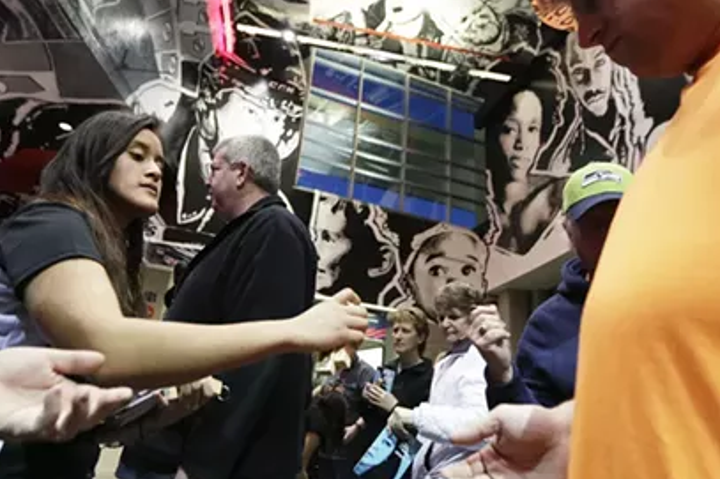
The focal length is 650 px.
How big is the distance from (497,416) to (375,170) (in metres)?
6.80

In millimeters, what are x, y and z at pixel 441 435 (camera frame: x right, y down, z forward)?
(307, 745, 2564)

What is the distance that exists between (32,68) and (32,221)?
4.52 meters

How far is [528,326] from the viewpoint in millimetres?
2294

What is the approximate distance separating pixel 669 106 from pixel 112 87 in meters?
4.49

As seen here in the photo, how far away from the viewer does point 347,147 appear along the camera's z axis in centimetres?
779

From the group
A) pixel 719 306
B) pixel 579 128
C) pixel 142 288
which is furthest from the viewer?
pixel 579 128

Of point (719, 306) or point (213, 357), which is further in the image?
point (213, 357)

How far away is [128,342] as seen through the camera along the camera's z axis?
1164mm

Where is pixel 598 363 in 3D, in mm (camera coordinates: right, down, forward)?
(248, 128, 703)

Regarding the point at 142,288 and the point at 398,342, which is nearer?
the point at 142,288

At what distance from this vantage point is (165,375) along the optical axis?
122cm

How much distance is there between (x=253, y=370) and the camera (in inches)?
73.3

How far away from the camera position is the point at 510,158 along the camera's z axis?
819cm

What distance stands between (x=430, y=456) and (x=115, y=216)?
5.72ft

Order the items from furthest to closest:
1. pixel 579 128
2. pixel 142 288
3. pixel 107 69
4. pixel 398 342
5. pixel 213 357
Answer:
pixel 579 128 > pixel 107 69 > pixel 398 342 > pixel 142 288 > pixel 213 357

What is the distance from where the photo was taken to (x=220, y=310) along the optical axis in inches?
77.8

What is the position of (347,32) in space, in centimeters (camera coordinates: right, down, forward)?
(-16, -260, 797)

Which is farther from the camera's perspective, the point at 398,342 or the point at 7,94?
the point at 7,94

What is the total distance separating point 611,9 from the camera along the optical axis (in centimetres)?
110

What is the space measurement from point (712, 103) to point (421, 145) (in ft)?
24.9

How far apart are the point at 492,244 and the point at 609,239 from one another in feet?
24.9

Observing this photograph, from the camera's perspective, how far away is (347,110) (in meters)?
7.86
